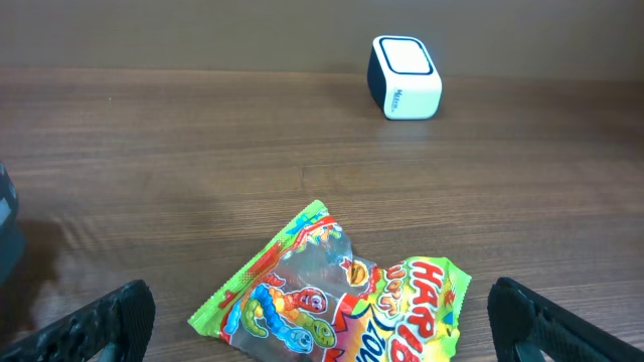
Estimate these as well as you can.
Prompt: When you look at this picture and think about how far things are from the camera, which would you say is nearer, the point at (209, 76) or the point at (400, 193)? Use a full sentence.
Response: For the point at (209, 76) versus the point at (400, 193), closer to the camera is the point at (400, 193).

Prompt: How far off is the point at (231, 260) from the point at (400, 193)? Use a full sentence.
Response: Measured in 3D, the distance from the point at (400, 193) to the point at (231, 260) is 194 millimeters.

Prompt: For my depth test, please say which of the point at (519, 184) and the point at (231, 260) is the farther object. Use a full sentence.
Response: Of the point at (519, 184) and the point at (231, 260), the one farther from the camera is the point at (519, 184).

Prompt: Is the point at (240, 318) or the point at (380, 55) the nearer one? Use a full sentence.
Response: Between the point at (240, 318) and the point at (380, 55), the one closer to the camera is the point at (240, 318).

Prompt: What depth does the camera see the point at (388, 142) at? Tell me briefly.
Response: The camera depth at the point at (388, 142) is 445 millimeters.

Prompt: Between the point at (380, 55) and the point at (519, 184), how far is it? Use a full sentence.
Response: The real-world distance between the point at (519, 184) and the point at (380, 55) is approximately 262 millimeters.

